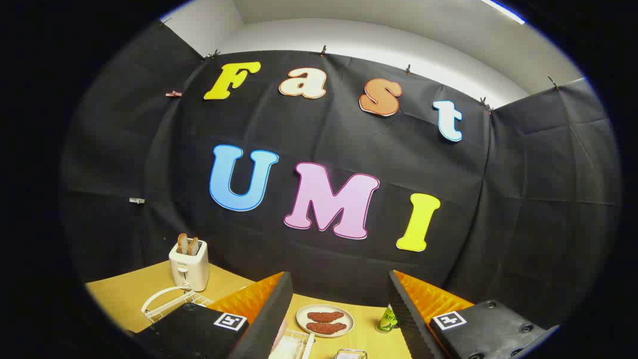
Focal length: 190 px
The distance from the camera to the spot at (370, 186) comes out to 79.4 centimetres.
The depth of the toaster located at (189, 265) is 47.8 centimetres.
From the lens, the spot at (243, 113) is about 87.1 centimetres away.
